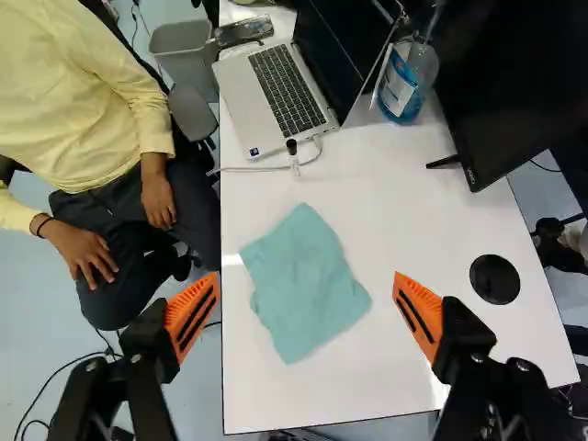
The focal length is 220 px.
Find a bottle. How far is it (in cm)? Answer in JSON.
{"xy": [401, 90], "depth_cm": 43.1}
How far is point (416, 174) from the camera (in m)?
0.464
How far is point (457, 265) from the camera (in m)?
0.408
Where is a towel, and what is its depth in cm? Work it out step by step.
Position in the image: (303, 286)
Endpoints: (270, 229), (332, 337)
Span in pixels = √((332 - 270)² + (337 - 229)²) = 125 px
Actual span ≈ 22.6 cm
Depth = focal length × actual span / span in pixels = 220 × 22.6 / 125 = 39.8 cm
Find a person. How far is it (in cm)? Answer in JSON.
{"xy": [87, 110], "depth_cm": 54.1}
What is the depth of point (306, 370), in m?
0.374
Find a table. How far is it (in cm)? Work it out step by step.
Position in the image: (404, 211)
Endpoints: (221, 266), (538, 260)
Span in pixels = √((538 - 221)² + (266 - 260)²) = 317 px
Actual span ≈ 60.0 cm
Depth = focal length × actual span / span in pixels = 220 × 60.0 / 317 = 41.6 cm
